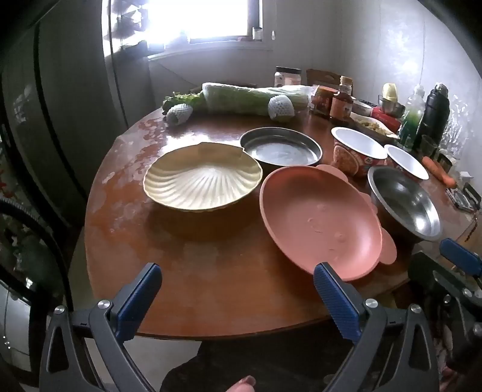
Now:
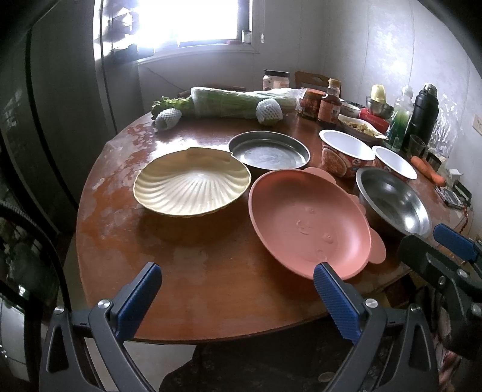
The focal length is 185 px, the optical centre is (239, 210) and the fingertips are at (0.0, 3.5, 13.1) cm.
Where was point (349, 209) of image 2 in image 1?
[361, 208]
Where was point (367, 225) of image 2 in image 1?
[378, 224]
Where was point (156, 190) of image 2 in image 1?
[166, 185]
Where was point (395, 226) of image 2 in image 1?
[406, 226]
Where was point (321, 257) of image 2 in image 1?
[332, 256]
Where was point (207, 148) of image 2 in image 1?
[218, 144]
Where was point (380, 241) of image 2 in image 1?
[391, 242]
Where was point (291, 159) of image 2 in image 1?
[303, 155]
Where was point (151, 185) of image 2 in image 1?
[161, 179]
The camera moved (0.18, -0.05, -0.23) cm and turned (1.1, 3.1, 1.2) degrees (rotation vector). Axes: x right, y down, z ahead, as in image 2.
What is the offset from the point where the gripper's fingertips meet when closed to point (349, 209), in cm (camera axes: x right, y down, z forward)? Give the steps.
Same point in image 1: (361, 208)
Lens distortion: too large to triangulate
Estimated depth ≈ 20.0 cm
Right of the camera ≈ 13.6 cm
Down from the camera ≈ -0.2 cm
From the fingertips = (right, down, depth) - fingertips = (13.6, -0.2, 20.0) - (0.0, 3.5, 13.1) = (13.6, -3.7, 6.9) cm
Between the fingers? no
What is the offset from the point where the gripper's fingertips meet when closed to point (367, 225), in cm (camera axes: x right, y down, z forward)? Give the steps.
Same point in image 1: (378, 224)
Lens distortion: too large to triangulate
Estimated depth ≈ 17.3 cm
Right of the camera ≈ 14.4 cm
Down from the camera ≈ 1.6 cm
From the fingertips = (right, down, depth) - fingertips = (14.4, 1.6, 17.3) - (0.0, 3.5, 13.1) = (14.4, -1.9, 4.2) cm
Between the fingers? no
